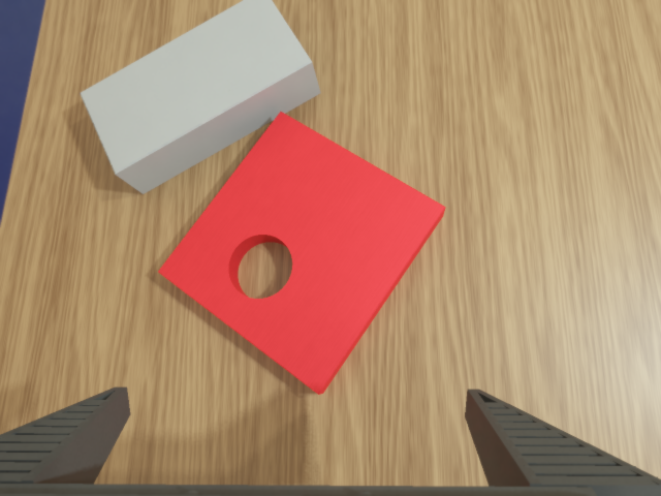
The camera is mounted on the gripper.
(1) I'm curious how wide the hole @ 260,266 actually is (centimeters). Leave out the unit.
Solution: 3.3
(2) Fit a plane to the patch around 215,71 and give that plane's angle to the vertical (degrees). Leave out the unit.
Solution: 90
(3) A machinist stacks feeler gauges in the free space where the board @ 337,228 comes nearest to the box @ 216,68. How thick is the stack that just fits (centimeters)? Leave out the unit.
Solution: 0.6
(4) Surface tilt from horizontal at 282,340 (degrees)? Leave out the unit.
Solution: 0
